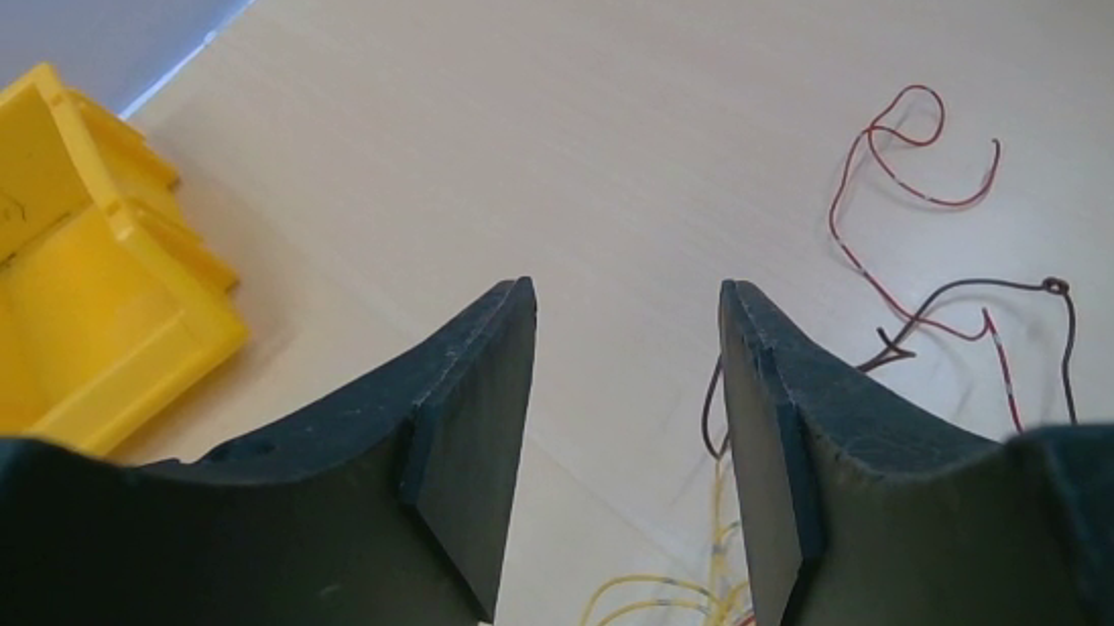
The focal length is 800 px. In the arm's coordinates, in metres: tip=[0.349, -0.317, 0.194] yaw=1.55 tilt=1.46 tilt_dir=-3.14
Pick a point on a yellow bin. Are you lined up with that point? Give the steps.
Yellow bin: at (118, 316)
Going straight down, the gripper lands at: (753, 501)
Gap right in the image ~ -0.317 m
Gap up in the image ~ 0.105 m
Image right, in the arm's axes = (cos(yaw), sin(yaw)) = (cos(1.55), sin(1.55)) = (0.021, 1.000)
Image up, in the arm's axes = (-sin(yaw), cos(yaw)) = (-1.000, 0.021)
Move = gap right * image right + gap up * image up = -0.317 * (0.021, 1.000) + 0.105 * (-1.000, 0.021) = (-0.112, -0.315) m
Target = tip + move = (0.349, -0.317) + (-0.112, -0.315) = (0.237, -0.632) m
Length of the move = sqrt((-0.112)**2 + (-0.315)**2) = 0.334 m
Lined up (within 0.02 m)? 0.334 >= 0.02, so no
